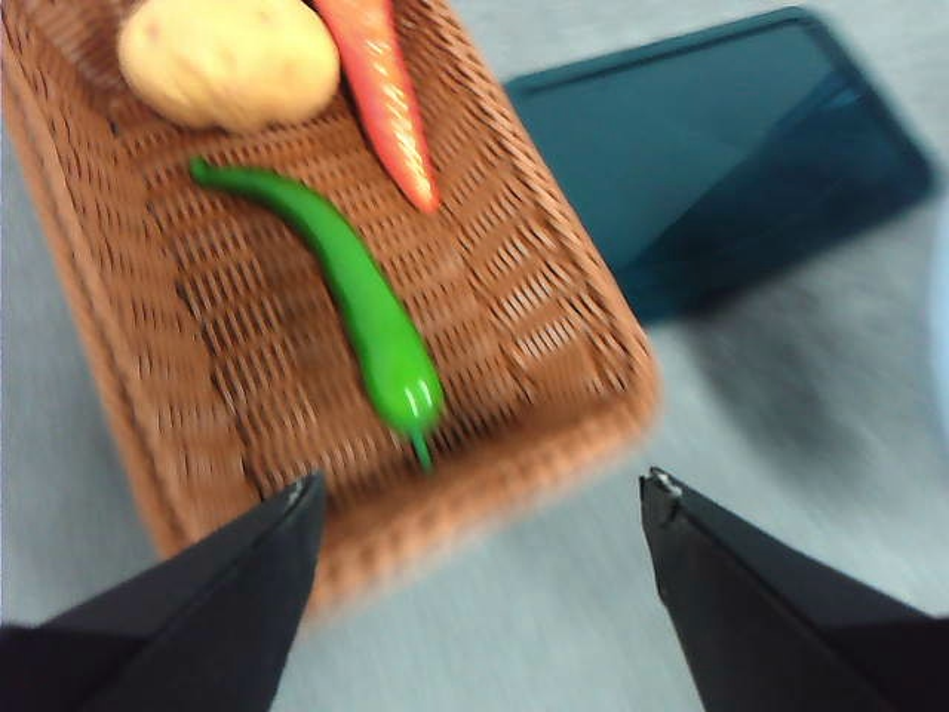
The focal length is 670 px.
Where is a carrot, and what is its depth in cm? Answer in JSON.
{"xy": [384, 88], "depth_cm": 31.9}
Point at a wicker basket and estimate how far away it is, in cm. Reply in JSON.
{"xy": [579, 347], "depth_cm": 29.6}
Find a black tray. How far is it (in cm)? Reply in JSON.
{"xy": [711, 147], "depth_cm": 41.0}
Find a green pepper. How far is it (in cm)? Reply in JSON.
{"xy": [364, 303], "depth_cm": 28.6}
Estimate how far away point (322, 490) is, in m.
0.129
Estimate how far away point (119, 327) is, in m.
0.239
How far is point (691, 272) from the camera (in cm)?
37.4
